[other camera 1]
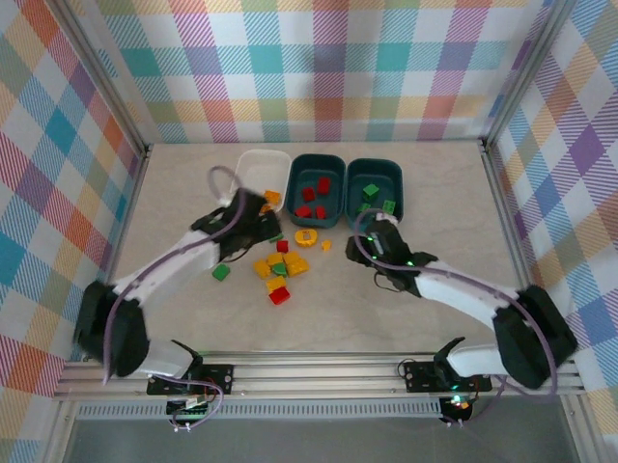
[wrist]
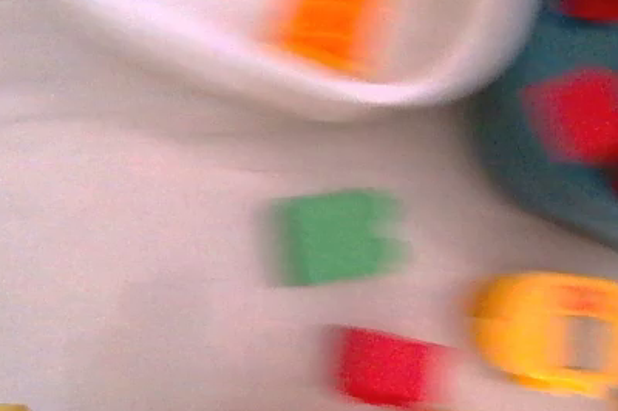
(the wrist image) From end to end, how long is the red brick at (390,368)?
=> 3.7 cm.
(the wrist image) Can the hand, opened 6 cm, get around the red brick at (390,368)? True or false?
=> True.
